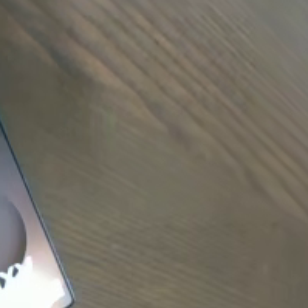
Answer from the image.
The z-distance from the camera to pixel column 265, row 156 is 16 inches.
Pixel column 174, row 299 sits 13 inches from the camera.
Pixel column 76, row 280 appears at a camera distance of 11 inches.
